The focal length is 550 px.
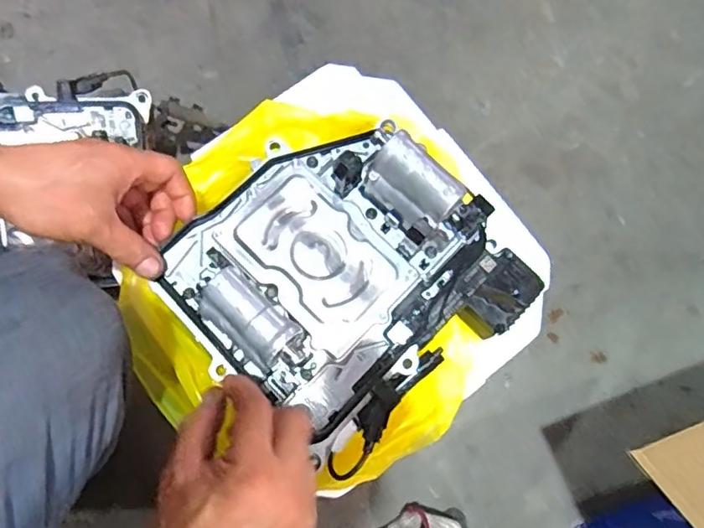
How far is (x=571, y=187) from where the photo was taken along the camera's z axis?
0.682 m

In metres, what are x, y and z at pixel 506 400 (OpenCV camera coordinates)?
(0.182, 0.160, 0.650)

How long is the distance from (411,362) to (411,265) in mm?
74

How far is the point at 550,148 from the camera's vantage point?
69.3 centimetres

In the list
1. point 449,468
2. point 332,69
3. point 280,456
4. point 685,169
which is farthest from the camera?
point 685,169

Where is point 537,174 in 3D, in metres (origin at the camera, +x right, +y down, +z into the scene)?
(0.232, -0.112, 0.691)

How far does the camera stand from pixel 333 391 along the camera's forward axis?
396 mm

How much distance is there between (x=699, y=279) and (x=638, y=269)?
0.251 feet

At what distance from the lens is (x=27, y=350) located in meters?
0.290

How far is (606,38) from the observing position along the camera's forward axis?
0.742 meters

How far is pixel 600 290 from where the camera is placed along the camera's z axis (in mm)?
682

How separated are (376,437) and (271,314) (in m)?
0.130

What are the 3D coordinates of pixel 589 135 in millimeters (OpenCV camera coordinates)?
(312, -169, 725)

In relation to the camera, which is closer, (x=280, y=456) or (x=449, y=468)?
(x=280, y=456)

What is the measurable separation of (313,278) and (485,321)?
0.511 ft

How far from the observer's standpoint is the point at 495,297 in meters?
0.461

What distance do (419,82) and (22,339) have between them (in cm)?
59.1

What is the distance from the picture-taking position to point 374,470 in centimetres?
44.6

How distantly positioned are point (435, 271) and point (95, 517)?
20.67 inches

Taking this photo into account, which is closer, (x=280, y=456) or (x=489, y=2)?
(x=280, y=456)

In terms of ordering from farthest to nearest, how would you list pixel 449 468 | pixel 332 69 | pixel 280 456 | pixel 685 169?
pixel 685 169, pixel 449 468, pixel 332 69, pixel 280 456

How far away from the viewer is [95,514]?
655 millimetres

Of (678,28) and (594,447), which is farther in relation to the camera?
(678,28)
